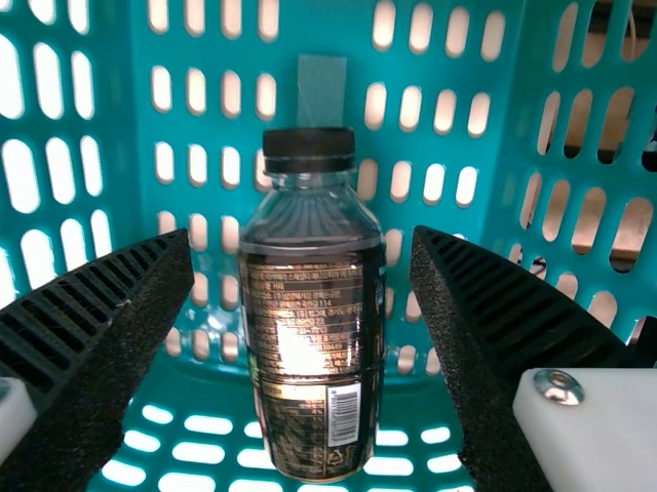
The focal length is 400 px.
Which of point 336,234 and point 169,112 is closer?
point 336,234

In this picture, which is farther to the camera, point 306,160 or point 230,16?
point 230,16

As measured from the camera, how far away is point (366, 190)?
22.4 centimetres

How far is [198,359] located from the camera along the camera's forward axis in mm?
261

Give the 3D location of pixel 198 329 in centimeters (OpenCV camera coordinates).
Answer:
(-8.3, 5.7, 25.5)

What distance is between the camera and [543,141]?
0.184 metres

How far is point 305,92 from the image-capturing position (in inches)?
8.17

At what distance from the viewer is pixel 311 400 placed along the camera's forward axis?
17.8 cm

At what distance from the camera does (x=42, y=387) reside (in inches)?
2.91

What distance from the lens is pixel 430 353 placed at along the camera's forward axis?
255 mm

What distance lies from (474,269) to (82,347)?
0.095 metres

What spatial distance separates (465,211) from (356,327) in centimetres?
10.2

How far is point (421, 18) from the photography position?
19.6 centimetres

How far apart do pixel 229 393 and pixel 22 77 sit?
19.8 cm

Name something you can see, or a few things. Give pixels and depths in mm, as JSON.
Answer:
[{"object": "coffee bottle", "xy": [314, 329], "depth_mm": 168}, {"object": "perforated basket", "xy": [430, 194], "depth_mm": 224}]

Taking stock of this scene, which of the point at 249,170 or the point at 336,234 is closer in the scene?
the point at 336,234

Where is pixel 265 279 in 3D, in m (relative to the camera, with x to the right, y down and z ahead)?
(-0.026, 0.016, 0.165)

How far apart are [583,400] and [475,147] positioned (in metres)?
0.173
